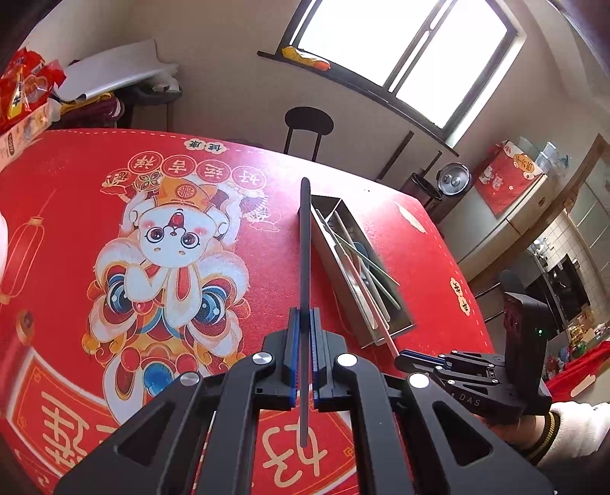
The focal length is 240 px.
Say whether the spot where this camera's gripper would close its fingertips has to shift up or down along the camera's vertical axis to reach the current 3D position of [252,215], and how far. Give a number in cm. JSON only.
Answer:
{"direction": "up", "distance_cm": 9.9}

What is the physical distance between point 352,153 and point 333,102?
385 millimetres

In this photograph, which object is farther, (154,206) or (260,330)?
(154,206)

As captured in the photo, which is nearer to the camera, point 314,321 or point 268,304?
point 314,321

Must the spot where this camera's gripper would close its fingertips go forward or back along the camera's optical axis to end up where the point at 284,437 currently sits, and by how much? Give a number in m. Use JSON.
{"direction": "forward", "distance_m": 0.065}

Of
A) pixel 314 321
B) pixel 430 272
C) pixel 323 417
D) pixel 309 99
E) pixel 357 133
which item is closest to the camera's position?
pixel 314 321

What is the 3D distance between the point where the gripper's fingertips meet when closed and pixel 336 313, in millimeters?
212

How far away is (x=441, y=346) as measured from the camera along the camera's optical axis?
14.59 inches

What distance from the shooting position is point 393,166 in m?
1.500

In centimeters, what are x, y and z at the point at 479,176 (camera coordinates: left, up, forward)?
(-145.4, 63.3, 146.3)

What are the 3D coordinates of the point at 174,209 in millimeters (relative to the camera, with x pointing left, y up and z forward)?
(200, 69, 324)

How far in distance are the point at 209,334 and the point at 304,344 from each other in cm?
17.3

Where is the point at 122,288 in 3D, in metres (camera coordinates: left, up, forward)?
(0.218, -0.043, 0.221)

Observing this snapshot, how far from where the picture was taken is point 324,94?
3.386 ft

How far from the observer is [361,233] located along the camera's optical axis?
1.349 feet

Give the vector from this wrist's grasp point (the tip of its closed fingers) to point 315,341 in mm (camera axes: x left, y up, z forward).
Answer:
(-6, -2, -37)

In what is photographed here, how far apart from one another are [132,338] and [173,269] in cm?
10.5

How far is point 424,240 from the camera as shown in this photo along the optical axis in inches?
23.45

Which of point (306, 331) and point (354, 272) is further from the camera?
point (354, 272)

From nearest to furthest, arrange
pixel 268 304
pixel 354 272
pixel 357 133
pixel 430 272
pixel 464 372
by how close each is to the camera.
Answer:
pixel 464 372, pixel 268 304, pixel 354 272, pixel 430 272, pixel 357 133

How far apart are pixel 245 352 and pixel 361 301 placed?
0.574ft

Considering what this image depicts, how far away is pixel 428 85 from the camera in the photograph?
1.135 metres

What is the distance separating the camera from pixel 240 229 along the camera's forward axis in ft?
1.166

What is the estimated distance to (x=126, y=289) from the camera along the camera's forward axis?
0.728ft

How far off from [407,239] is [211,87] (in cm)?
111.8

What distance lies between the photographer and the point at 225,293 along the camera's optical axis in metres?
0.281

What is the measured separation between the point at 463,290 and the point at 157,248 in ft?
2.302
